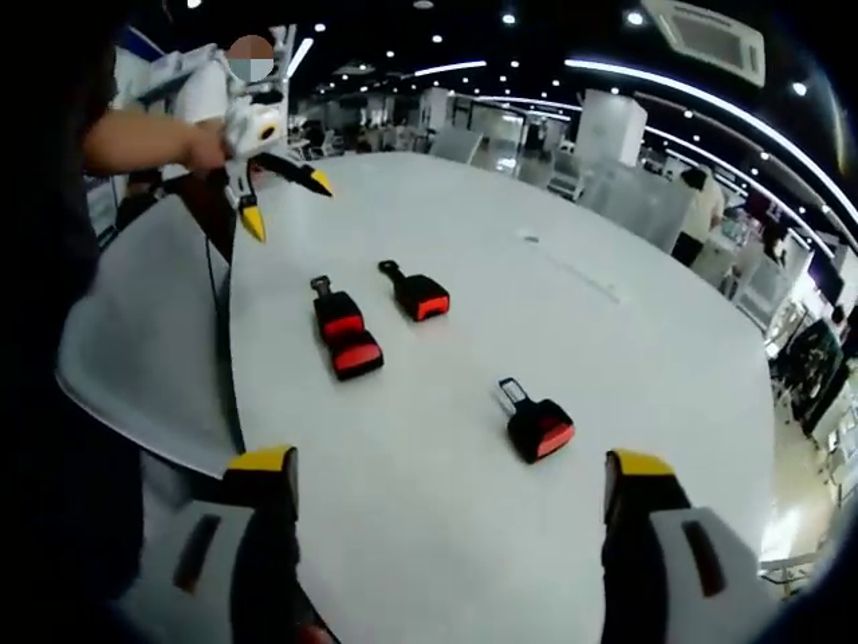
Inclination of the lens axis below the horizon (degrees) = 40 degrees
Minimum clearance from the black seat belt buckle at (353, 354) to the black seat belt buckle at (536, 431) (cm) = 12.1 centimeters
